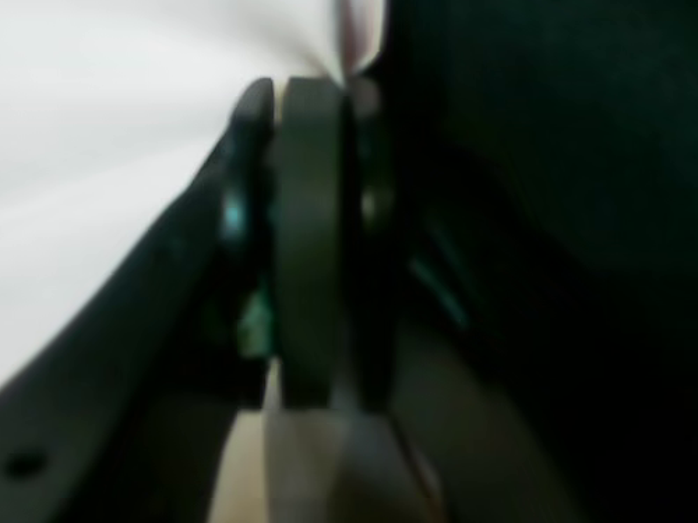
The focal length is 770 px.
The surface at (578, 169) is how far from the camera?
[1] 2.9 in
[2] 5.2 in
[2]
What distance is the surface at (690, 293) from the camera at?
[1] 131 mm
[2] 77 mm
[1]
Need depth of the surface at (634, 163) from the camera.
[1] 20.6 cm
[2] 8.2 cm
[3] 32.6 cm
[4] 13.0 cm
[4]
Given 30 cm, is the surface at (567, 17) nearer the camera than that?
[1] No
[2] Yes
[2]
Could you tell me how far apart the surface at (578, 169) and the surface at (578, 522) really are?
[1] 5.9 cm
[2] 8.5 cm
[2]
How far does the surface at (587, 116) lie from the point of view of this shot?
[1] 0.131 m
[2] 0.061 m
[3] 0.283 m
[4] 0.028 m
[1]
